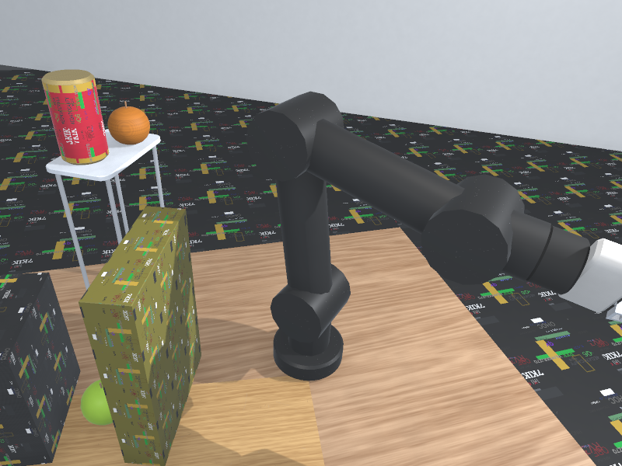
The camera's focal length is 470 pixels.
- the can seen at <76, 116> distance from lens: 0.648 meters
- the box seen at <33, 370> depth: 0.592 meters
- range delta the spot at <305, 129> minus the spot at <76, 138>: -0.097 meters
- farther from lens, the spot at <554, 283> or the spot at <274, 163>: the spot at <274, 163>
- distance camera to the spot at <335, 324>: 0.894 meters
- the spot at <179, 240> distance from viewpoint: 0.633 meters
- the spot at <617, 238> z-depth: 2.370 meters
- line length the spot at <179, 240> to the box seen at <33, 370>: 0.241 meters
